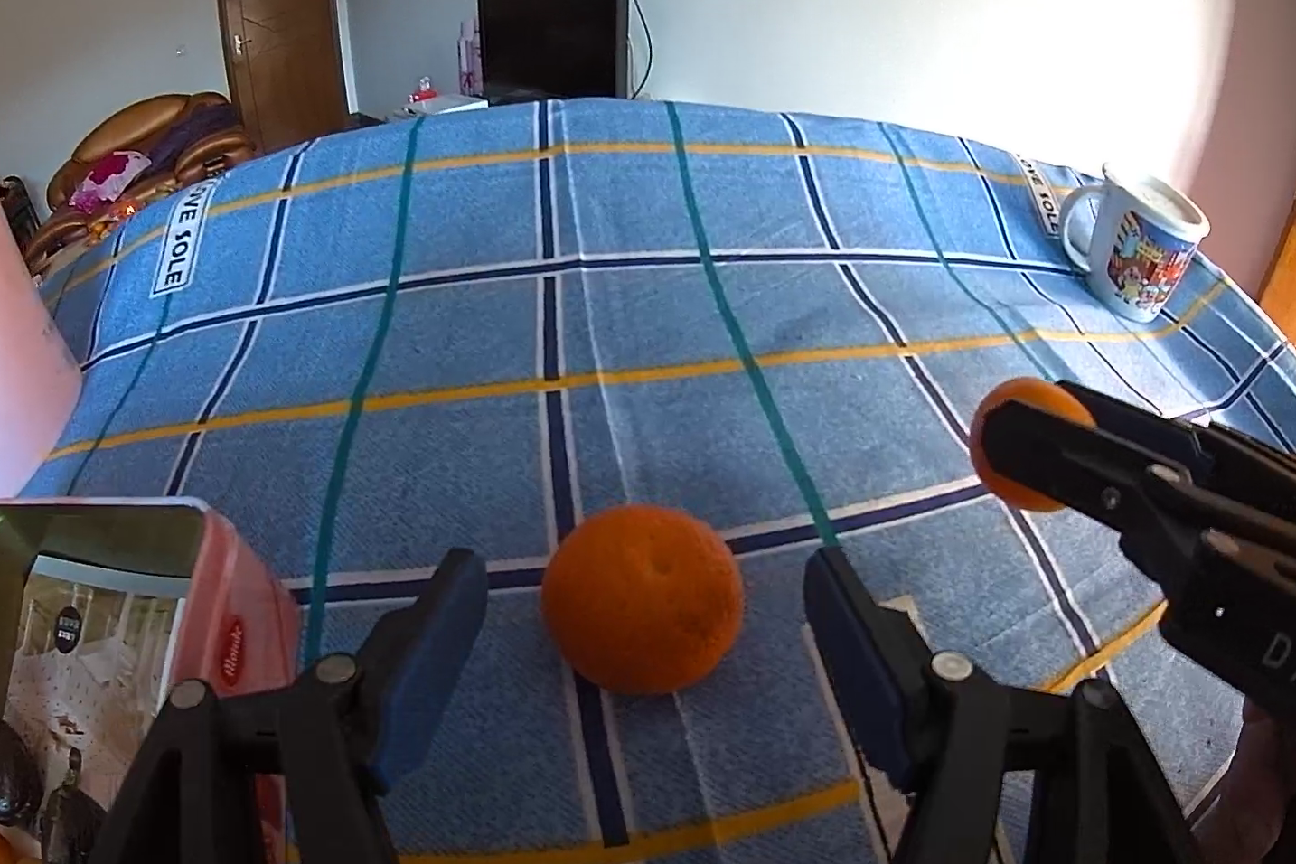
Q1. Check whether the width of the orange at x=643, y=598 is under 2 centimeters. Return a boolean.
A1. False

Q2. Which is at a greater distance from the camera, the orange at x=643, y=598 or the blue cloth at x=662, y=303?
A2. blue cloth

